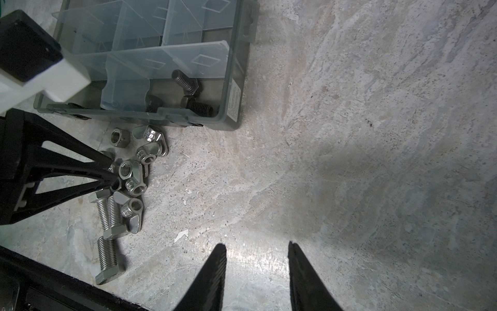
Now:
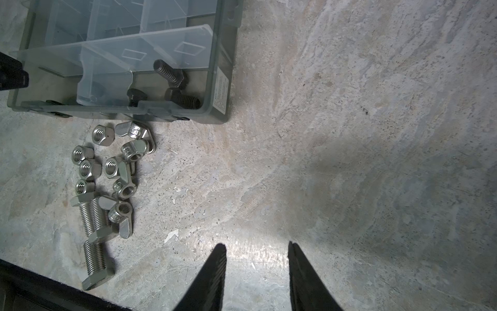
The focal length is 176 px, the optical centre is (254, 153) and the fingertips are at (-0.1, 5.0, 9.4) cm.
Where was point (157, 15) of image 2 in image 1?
[176, 28]
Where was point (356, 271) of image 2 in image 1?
[358, 275]
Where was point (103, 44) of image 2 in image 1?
[127, 54]
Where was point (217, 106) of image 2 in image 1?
[230, 114]
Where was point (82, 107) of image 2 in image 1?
[103, 111]
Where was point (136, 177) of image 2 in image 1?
[149, 178]
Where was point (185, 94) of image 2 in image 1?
[199, 101]
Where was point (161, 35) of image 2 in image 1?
[181, 48]
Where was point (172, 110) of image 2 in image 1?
[188, 117]
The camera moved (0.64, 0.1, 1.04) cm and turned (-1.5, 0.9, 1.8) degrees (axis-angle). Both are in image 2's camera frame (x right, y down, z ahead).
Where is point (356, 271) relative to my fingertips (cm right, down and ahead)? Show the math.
In image 1: (358, 275)
Lens distortion: small
Without the rotation = (358, 275) rotated by (1.5, -0.9, -1.8) degrees = (356, 264)
Disparity in y = 264 - 271 = -7 px, too small to triangulate
Depth by eye: about 14.4 cm
Right of the camera: about 8.3 cm
Down from the camera: about 9.1 cm
From the fingertips = (right, down, depth) - fingertips = (8.3, 9.1, 14.4) - (-0.1, 5.0, 9.4) = (8.4, 4.1, 5.0) cm
Between the fingers? no
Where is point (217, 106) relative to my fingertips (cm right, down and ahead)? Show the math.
In image 1: (230, 114)
Lens distortion: small
Without the rotation = (230, 114) rotated by (1.5, -0.9, -1.8) degrees = (226, 110)
Disparity in x = 226 - 217 = 9 px, too small to triangulate
Depth by eye: about 16.0 cm
Right of the camera: about -3.5 cm
Down from the camera: about -4.0 cm
From the fingertips = (right, down, depth) - fingertips = (-3.5, -4.0, 16.0) - (-0.1, 5.0, 9.4) = (-3.4, -9.0, 6.6) cm
Between the fingers? no
